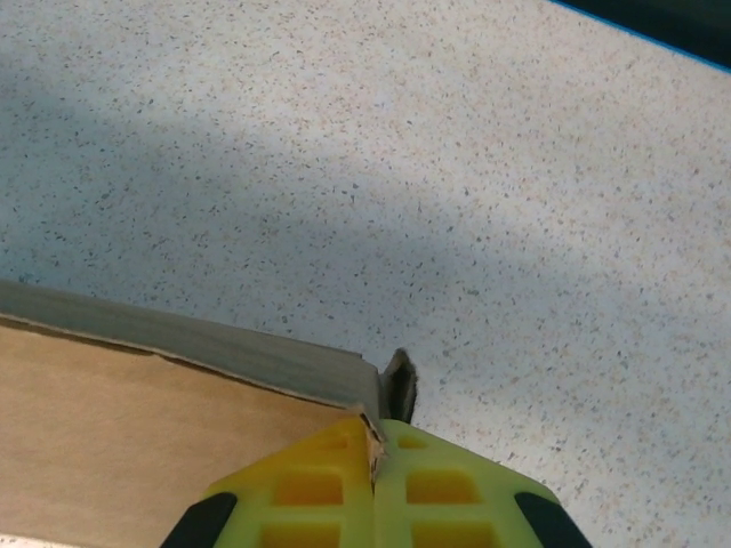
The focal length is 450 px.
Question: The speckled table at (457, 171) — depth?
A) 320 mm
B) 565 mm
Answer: A)

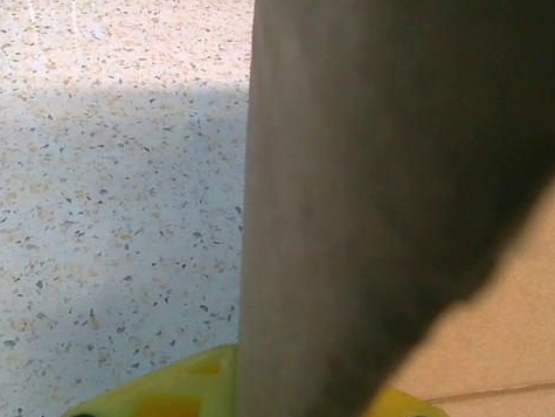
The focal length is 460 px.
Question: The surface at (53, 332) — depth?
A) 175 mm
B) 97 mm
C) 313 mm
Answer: A)

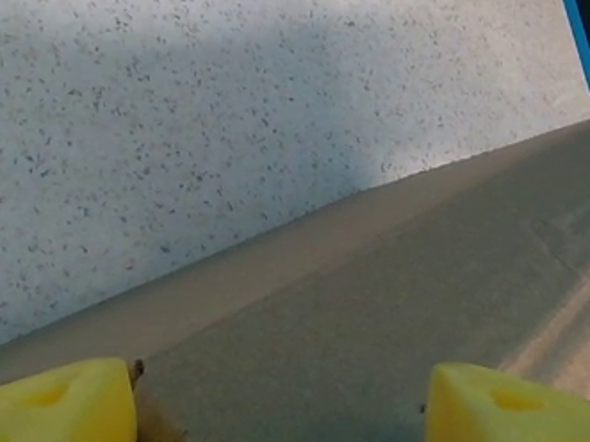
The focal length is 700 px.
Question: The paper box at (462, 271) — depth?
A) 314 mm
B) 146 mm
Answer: B)

